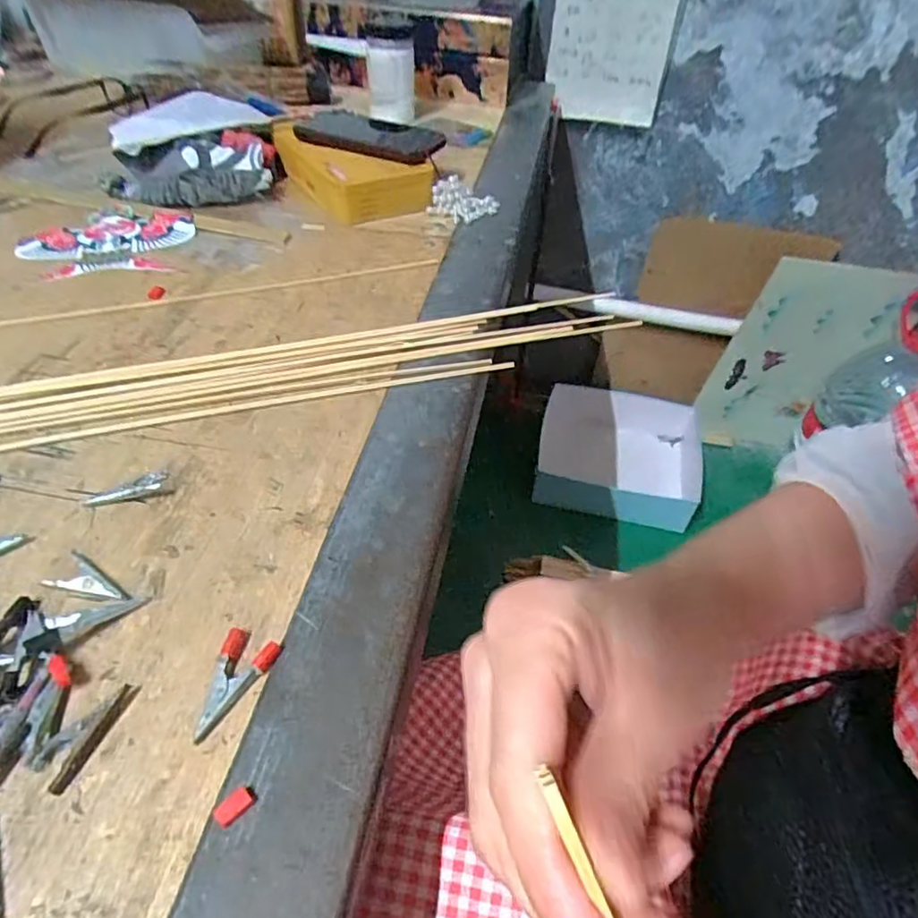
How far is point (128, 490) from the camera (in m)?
0.315
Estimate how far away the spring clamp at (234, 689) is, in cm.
25.1
